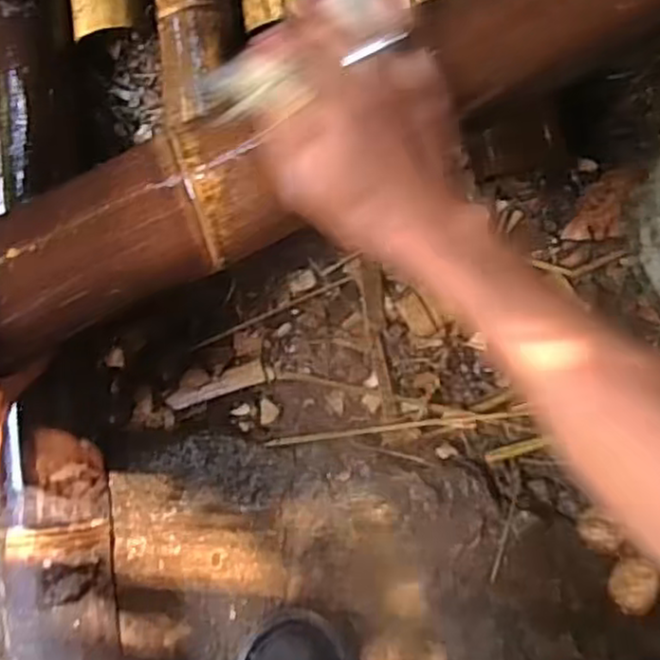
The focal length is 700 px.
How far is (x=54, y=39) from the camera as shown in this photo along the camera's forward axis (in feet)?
1.69

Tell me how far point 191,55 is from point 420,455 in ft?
1.23

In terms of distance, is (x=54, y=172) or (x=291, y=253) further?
(x=291, y=253)

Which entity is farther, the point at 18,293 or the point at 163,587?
the point at 163,587

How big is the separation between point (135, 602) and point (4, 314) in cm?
27.9

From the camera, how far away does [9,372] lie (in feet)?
1.46

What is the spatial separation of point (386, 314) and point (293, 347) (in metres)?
0.09

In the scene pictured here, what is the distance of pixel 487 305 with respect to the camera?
0.37 metres

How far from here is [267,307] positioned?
2.032 ft

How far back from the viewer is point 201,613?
0.59 m

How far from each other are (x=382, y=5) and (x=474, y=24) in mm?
58

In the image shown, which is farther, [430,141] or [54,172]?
[54,172]

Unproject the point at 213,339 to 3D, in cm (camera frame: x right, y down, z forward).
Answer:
(-10.3, 0.4, 60.9)

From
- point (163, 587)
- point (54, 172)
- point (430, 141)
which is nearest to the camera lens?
point (430, 141)

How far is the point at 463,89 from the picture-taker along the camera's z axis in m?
0.43

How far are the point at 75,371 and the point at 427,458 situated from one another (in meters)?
0.29

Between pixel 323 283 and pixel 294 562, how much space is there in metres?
0.22

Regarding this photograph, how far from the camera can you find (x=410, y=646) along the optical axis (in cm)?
59.7

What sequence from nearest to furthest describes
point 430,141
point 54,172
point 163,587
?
1. point 430,141
2. point 54,172
3. point 163,587

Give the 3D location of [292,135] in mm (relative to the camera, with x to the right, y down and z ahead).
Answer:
(-22, -112, 387)

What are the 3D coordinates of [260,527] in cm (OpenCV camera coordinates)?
(-6.0, 15.1, 59.1)

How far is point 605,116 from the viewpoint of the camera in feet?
2.08

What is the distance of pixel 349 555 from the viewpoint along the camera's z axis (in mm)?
593
